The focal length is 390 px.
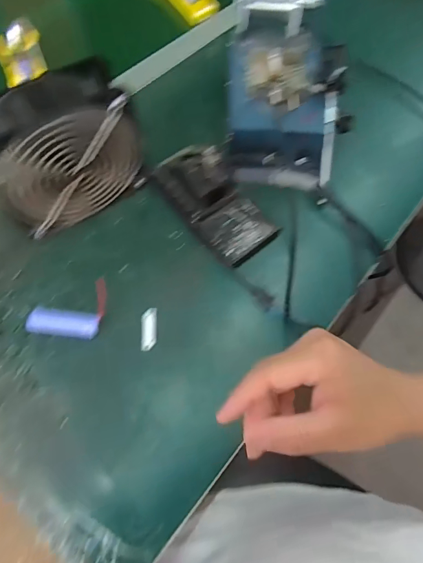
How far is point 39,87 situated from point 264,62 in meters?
0.25

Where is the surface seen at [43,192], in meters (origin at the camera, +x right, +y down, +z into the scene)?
(-0.160, -0.087, 0.379)

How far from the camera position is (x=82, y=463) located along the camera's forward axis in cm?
36.2

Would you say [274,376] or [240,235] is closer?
[274,376]

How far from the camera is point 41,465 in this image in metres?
0.36

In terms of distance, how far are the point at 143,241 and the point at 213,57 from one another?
1.043 ft

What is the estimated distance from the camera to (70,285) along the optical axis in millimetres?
420

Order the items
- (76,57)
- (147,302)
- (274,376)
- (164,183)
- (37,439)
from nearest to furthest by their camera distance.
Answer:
(274,376) < (37,439) < (147,302) < (164,183) < (76,57)

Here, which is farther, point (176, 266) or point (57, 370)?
point (176, 266)

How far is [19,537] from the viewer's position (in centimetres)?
33.6

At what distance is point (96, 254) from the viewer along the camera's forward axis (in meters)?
0.44

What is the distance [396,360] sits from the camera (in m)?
1.12

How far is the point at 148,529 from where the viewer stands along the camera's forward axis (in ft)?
1.12

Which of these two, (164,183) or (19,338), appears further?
(164,183)

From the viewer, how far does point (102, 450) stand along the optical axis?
36.8 cm

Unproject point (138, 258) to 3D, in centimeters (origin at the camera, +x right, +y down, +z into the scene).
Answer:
(-7.9, -2.7, 43.4)

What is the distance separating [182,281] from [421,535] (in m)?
0.28

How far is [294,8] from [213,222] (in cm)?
26.2

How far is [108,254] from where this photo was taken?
0.44 meters

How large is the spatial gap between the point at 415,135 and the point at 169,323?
44.7 cm

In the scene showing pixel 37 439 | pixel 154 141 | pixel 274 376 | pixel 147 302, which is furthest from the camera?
pixel 154 141

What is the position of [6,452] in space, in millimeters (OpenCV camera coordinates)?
(-173, 144, 358)

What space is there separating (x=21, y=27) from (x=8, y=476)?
559 mm
